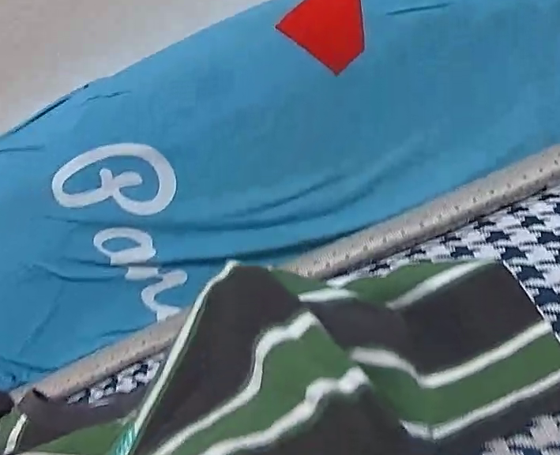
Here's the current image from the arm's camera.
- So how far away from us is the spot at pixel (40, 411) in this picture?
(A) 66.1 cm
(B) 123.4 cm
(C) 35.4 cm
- C
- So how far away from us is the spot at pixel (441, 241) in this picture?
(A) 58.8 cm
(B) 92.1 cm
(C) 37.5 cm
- C
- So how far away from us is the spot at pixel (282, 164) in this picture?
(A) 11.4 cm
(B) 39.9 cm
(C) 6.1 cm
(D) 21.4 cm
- B
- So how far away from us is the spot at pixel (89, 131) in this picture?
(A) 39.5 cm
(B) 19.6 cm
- A
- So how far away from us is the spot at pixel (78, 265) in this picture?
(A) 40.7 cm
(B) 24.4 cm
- A
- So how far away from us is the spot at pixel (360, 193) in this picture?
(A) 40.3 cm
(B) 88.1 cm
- A
